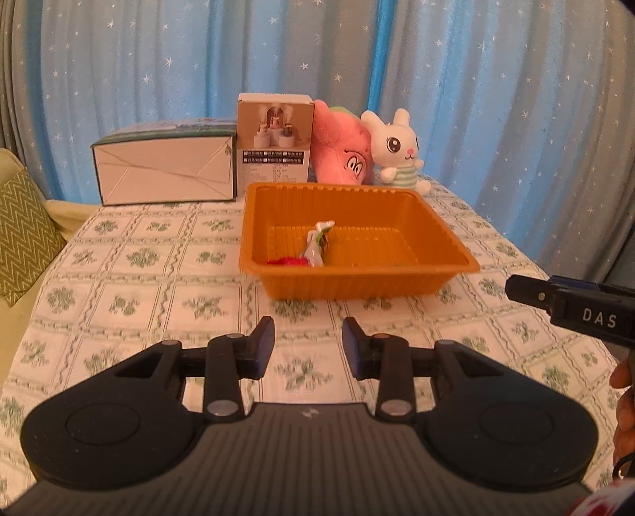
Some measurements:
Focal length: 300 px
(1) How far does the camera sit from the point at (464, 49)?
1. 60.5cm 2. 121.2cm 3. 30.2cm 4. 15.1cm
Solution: 1
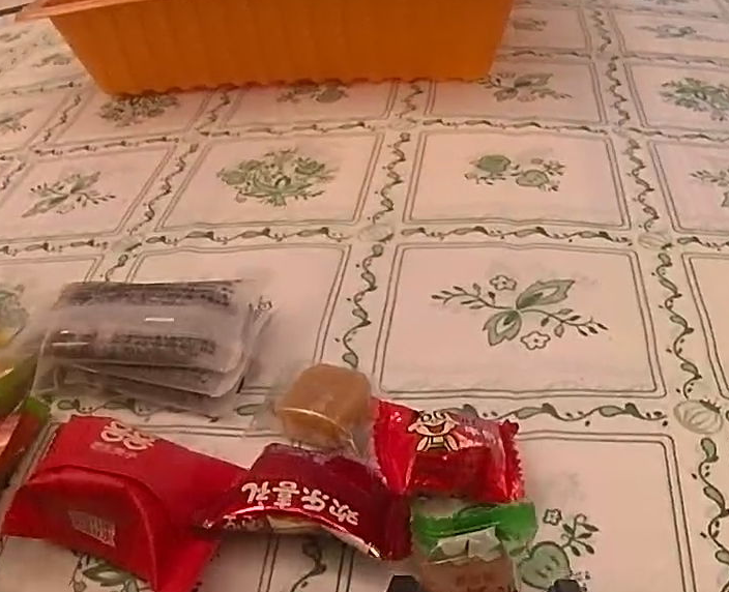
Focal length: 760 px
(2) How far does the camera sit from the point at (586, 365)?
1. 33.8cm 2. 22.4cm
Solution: 2
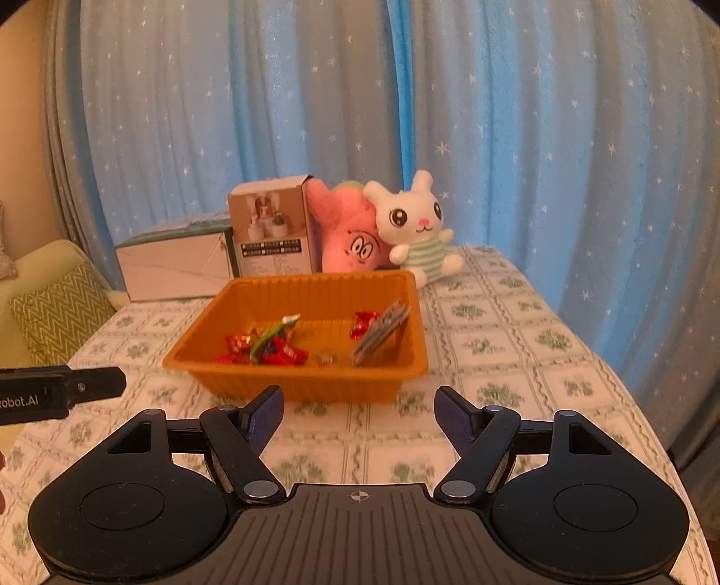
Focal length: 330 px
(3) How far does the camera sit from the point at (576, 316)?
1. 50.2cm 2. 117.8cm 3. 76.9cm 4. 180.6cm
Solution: 3
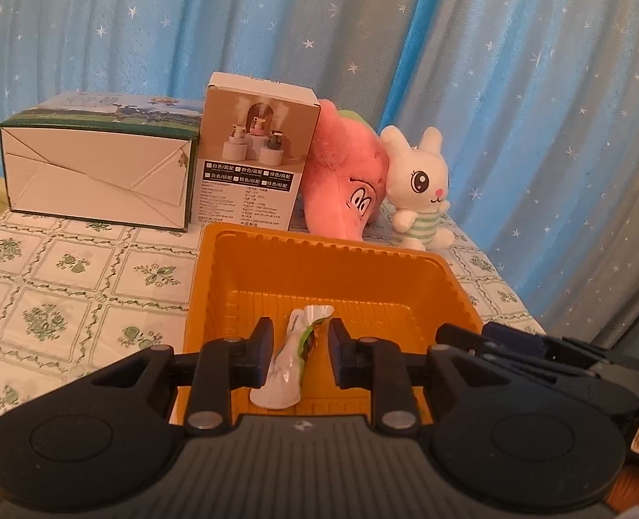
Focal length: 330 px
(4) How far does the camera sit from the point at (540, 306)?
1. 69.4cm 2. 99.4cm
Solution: 2
